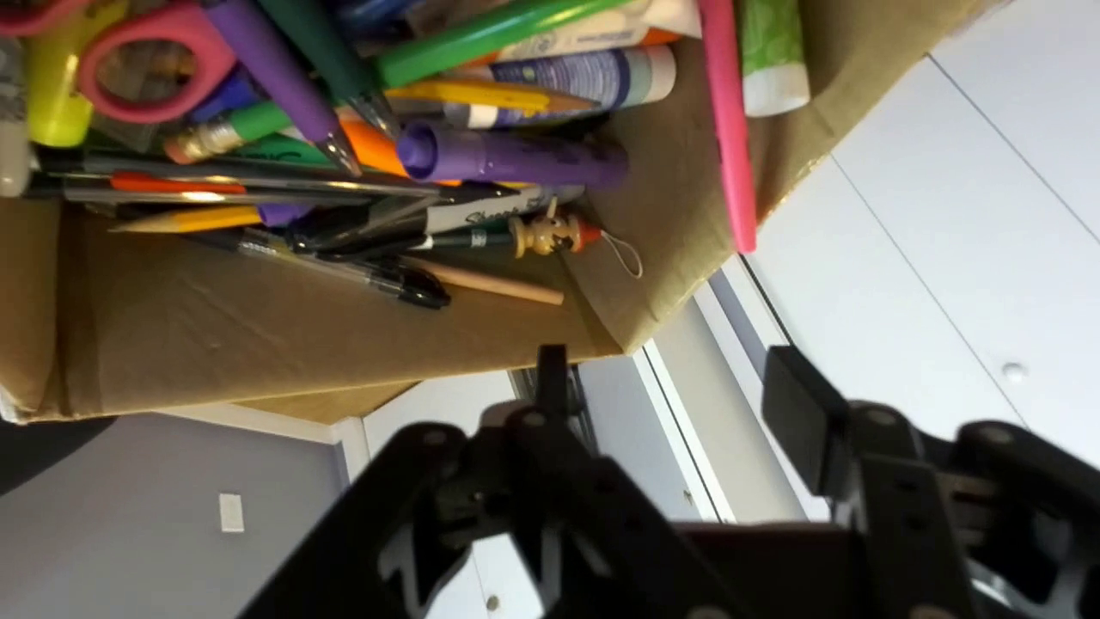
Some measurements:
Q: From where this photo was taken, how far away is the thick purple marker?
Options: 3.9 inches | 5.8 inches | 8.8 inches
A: 8.8 inches
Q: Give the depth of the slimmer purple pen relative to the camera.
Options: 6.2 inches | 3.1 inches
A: 6.2 inches
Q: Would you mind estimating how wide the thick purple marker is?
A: 0.7 inches.
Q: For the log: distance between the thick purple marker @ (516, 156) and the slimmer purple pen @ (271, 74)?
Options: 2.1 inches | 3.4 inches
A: 3.4 inches
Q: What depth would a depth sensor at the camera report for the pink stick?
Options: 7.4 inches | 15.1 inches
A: 7.4 inches
